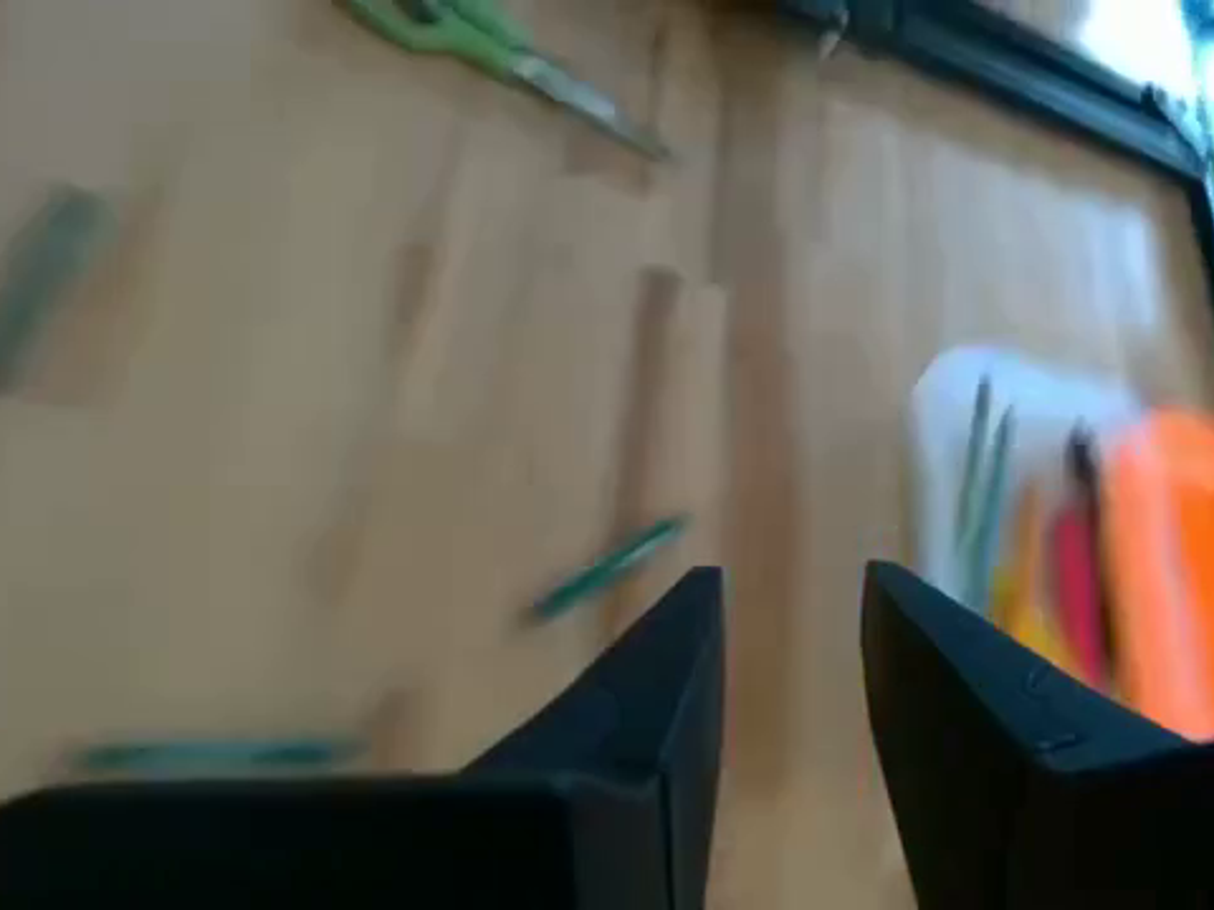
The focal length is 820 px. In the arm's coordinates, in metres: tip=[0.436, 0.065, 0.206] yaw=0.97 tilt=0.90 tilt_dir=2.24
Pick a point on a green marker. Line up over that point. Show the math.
Green marker: pixel (658, 534)
Where the gripper would land: (532, 775)
Offset right in the picture ≈ 0.041 m
Offset up in the picture ≈ 0.094 m
Picture right, in the arm's axes = (cos(yaw), sin(yaw)) = (cos(0.97), sin(0.97)) = (0.565, 0.825)
Picture up, in the arm's axes = (-sin(yaw), cos(yaw)) = (-0.825, 0.565)
Move = offset right × picture right + offset up × picture up = 0.041 × (0.565, 0.825) + 0.094 × (-0.825, 0.565) = (-0.054, 0.087) m
New position = tip + move = (0.436, 0.065) + (-0.054, 0.087) = (0.382, 0.152) m
Length of the move = √((-0.054)² + 0.087²) = 0.102 m
Lined up already (within 0.02 m)? 0.102 ≥ 0.02, so no
